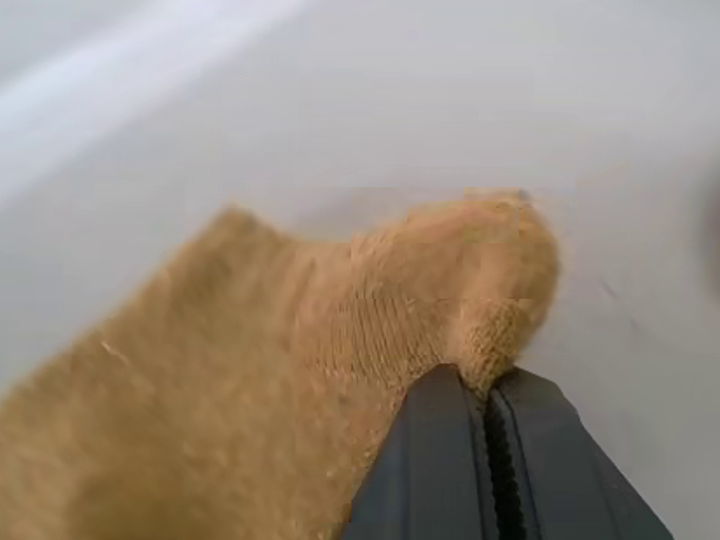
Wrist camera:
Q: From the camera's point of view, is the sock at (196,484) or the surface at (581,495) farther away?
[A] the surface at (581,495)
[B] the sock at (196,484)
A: [B]
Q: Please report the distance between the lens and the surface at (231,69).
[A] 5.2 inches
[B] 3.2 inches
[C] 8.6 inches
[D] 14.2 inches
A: [C]
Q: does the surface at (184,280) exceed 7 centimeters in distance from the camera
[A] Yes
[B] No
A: [A]
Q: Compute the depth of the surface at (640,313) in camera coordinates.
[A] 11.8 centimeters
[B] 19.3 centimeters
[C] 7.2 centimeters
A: [A]
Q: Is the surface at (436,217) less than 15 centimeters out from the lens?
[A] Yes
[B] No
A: [A]
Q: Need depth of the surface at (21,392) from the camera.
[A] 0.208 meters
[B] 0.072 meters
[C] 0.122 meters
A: [C]
